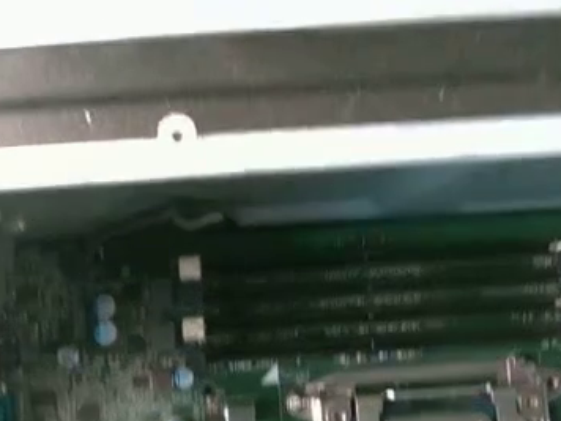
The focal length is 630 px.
Need depth of pixel (x=546, y=295) from the camera. (in metres) Return JSON.
=> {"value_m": 0.234}
Where along the depth axis is pixel (x=37, y=264), counting from the camera, in metres? Return JSON.
=> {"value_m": 0.218}
Looking at this photo, what's the depth of pixel (x=542, y=335), in metres? Return JSON.
=> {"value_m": 0.233}
Give me the range from the camera to pixel (x=78, y=360). (in metres) Return JSON.
=> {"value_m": 0.215}
is pixel (x=152, y=115) further away than 0.2 m from cam
Return JSON.
=> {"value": false}
What's the range from the camera to pixel (x=410, y=149), in metres? Return JSON.
=> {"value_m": 0.083}
Pixel (x=298, y=361) is how far from the camera, in metres? Return JSON.
=> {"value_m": 0.223}
In three-dimensional space, how far apart are pixel (x=410, y=149) and pixel (x=78, y=360), in metres? Return JSON.
=> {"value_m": 0.170}
